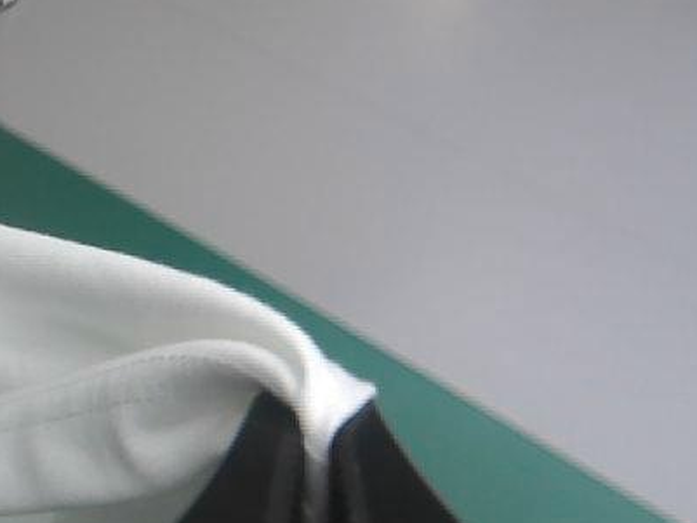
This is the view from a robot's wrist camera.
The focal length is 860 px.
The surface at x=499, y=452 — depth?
approx. 707 mm
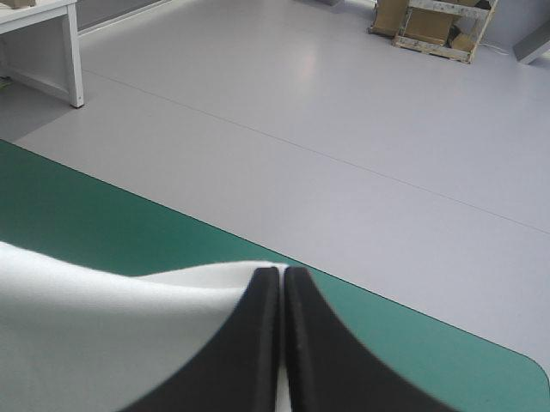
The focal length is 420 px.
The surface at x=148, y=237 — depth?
approx. 701 mm
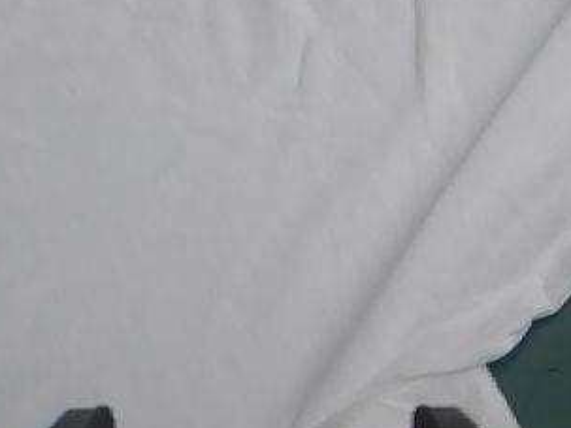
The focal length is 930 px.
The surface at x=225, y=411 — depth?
approx. 332 mm
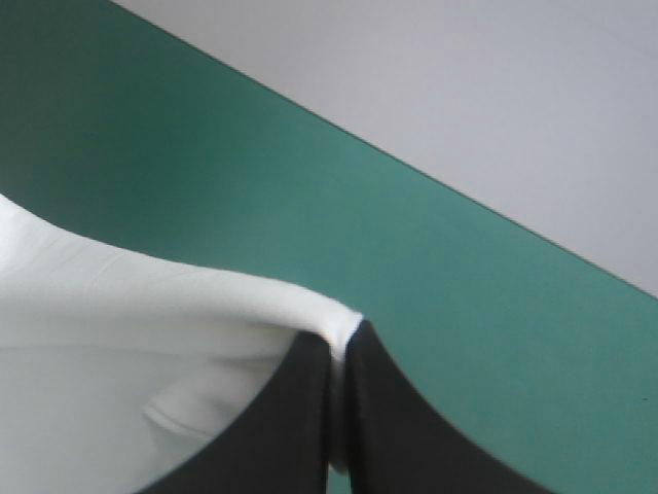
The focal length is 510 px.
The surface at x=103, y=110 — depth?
approx. 477 mm
